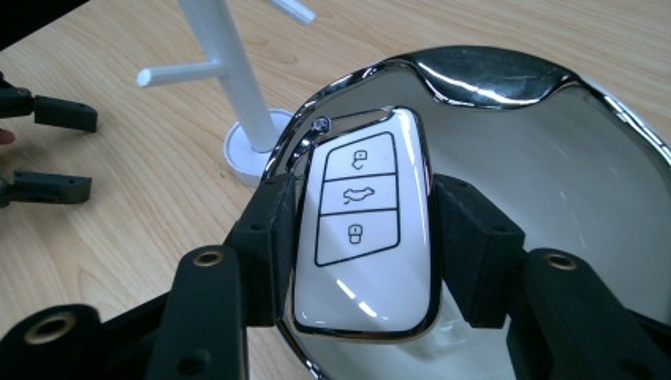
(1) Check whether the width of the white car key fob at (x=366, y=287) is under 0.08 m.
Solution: yes
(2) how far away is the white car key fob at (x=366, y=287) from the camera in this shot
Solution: The camera is 0.089 m from the white car key fob at (x=366, y=287).
